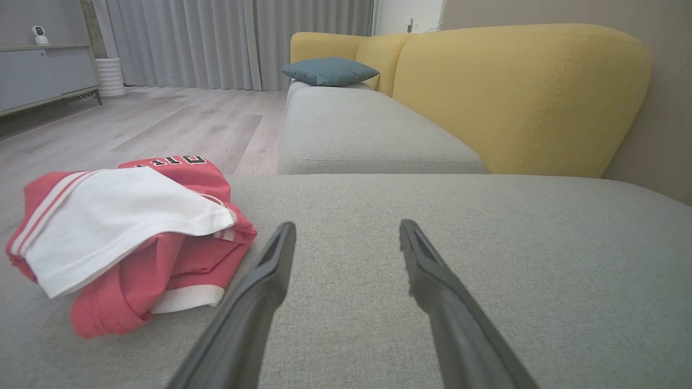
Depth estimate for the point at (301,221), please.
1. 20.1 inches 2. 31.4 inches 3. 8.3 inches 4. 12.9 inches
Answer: 4
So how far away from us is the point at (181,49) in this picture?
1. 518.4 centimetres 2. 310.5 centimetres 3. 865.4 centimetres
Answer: 2
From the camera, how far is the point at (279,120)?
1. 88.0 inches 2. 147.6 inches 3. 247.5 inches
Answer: 1
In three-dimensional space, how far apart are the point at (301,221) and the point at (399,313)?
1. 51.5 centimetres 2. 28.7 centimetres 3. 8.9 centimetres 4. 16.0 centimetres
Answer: 4
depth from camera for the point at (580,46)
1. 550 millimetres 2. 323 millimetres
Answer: 1
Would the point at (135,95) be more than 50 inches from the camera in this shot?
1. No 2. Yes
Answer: 2
